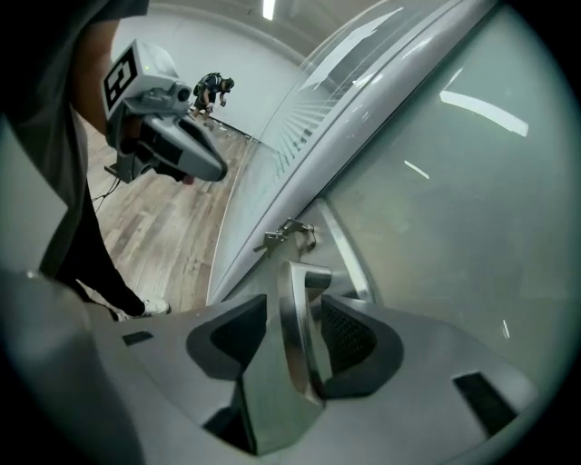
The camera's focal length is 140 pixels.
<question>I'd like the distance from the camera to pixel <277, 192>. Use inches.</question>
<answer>Approx. 9.2 inches.</answer>
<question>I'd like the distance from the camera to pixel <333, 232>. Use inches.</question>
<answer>Approx. 6.2 inches.</answer>
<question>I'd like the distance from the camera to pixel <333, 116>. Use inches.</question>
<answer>Approx. 6.0 inches.</answer>
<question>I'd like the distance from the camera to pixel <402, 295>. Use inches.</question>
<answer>Approx. 3.3 inches.</answer>
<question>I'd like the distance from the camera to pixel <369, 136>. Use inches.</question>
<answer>Approx. 5.5 inches.</answer>
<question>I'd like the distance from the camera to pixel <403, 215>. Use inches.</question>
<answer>Approx. 4.0 inches.</answer>
